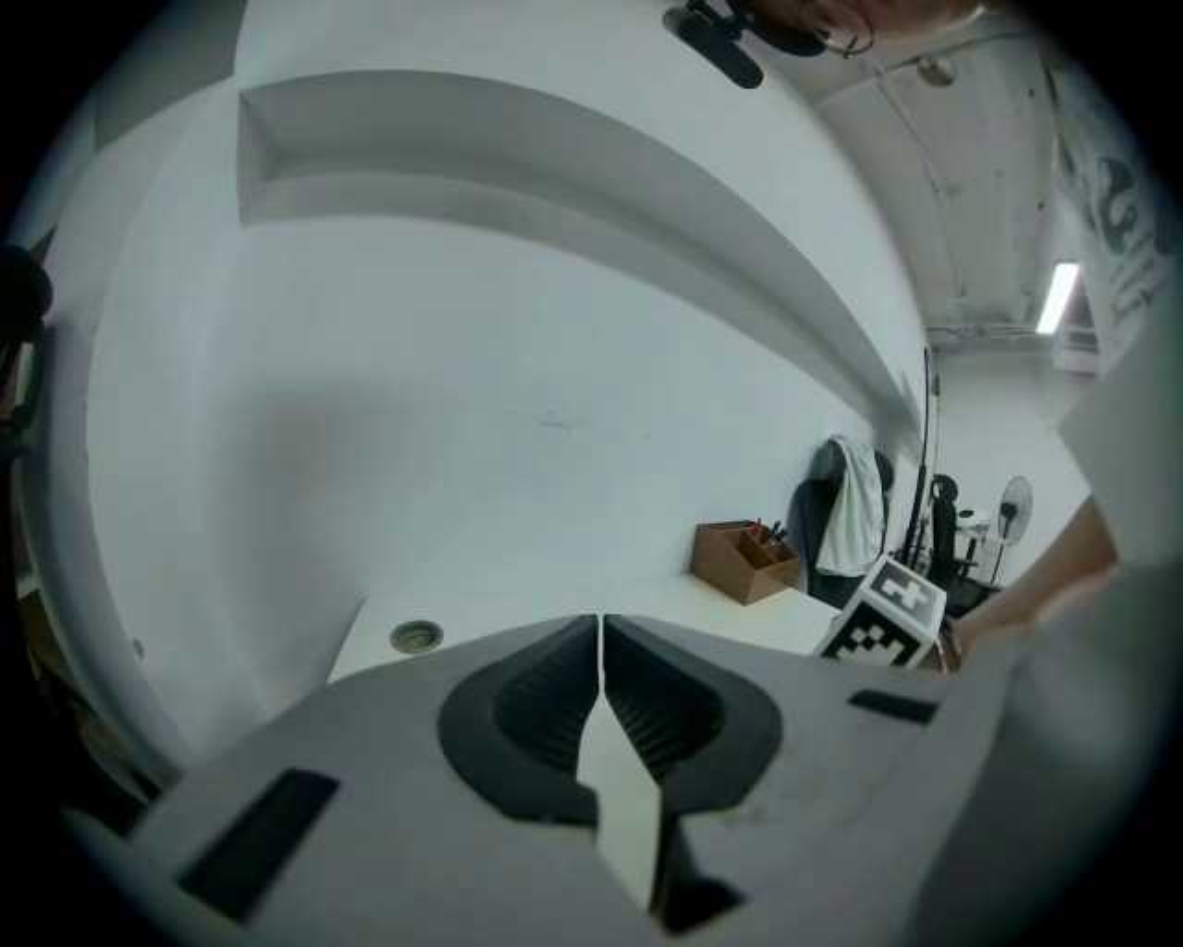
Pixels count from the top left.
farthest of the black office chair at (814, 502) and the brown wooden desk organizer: the black office chair
